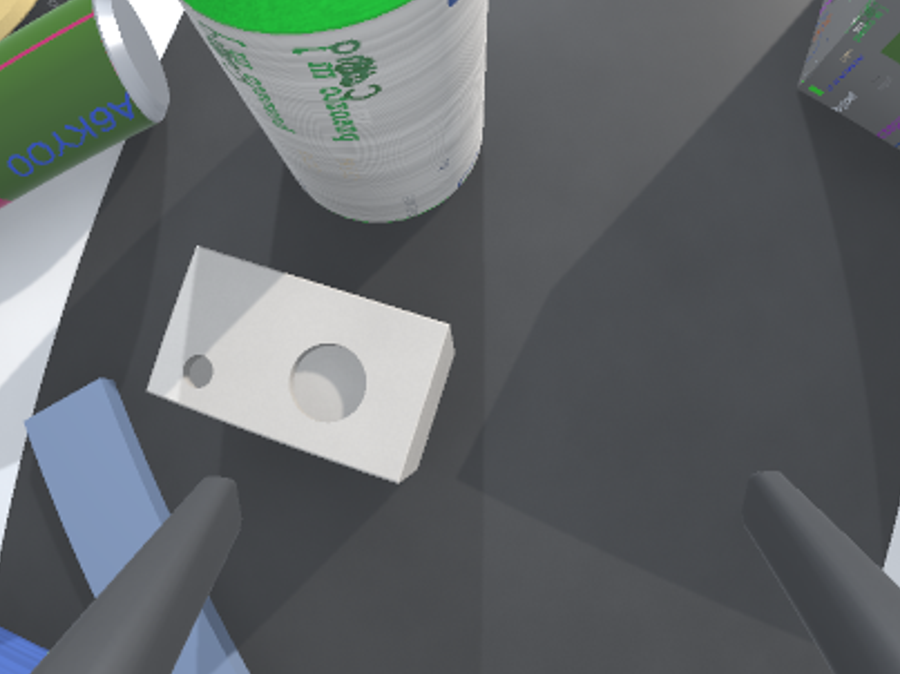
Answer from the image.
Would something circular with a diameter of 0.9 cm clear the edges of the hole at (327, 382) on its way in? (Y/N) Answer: Y
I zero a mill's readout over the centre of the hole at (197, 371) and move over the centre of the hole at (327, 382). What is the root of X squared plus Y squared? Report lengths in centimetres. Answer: 3.2 cm
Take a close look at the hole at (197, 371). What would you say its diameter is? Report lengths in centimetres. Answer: 0.8 cm
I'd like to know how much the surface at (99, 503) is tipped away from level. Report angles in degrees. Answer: 0°
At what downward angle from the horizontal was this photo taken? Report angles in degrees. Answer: 82°
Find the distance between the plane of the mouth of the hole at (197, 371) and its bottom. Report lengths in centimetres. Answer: 0.5 cm
